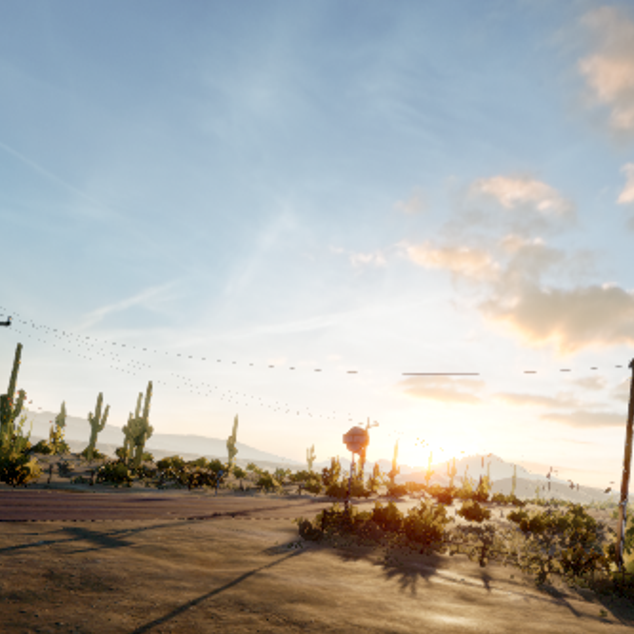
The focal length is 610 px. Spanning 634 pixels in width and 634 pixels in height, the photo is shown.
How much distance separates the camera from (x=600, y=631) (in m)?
12.8

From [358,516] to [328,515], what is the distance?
1.57 meters

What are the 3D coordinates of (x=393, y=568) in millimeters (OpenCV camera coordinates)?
(2450, 8043, 18184)

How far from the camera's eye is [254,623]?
10.4 m

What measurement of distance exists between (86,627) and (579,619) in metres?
11.7

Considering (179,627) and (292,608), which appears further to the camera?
(292,608)

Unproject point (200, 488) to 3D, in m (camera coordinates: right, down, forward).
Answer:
(-8.35, 12.74, 43.92)

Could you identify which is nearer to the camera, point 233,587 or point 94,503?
point 233,587

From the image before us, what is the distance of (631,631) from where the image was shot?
43.3 feet

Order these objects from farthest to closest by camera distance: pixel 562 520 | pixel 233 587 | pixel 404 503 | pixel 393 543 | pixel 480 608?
pixel 404 503, pixel 562 520, pixel 393 543, pixel 480 608, pixel 233 587

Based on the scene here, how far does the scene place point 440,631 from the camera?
1110 centimetres

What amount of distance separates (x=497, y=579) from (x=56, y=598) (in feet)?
45.1

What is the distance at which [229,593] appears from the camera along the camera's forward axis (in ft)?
40.5

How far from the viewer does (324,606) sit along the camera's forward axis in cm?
1206

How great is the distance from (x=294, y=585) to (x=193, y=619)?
3.83 metres

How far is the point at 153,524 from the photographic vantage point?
69.9 feet

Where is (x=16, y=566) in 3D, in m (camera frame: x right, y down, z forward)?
(-6.19, 5.23, 12.51)

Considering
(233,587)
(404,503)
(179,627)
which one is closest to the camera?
(179,627)

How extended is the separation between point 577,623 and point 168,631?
1001 cm

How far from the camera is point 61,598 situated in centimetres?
1081

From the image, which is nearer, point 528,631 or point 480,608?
point 528,631

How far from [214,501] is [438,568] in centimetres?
1708

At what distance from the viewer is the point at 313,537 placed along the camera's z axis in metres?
22.4
